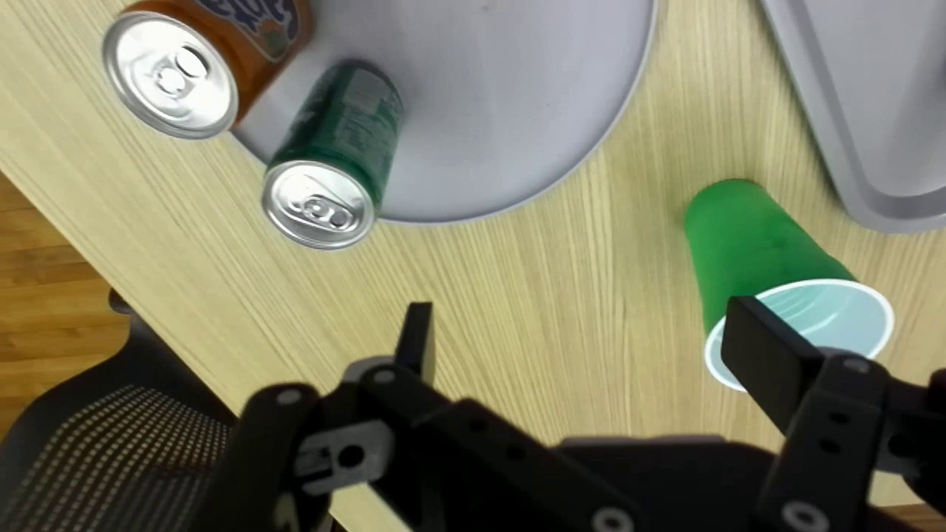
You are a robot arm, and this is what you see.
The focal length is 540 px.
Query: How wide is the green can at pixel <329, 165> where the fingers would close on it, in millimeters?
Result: 52 millimeters
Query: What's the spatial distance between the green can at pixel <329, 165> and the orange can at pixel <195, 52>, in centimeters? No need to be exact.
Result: 7 centimeters
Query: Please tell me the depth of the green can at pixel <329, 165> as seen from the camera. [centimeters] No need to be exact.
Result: 24 centimeters
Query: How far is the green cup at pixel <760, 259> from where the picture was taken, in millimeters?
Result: 289 millimeters
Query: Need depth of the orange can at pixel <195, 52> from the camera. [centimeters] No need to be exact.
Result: 21 centimeters
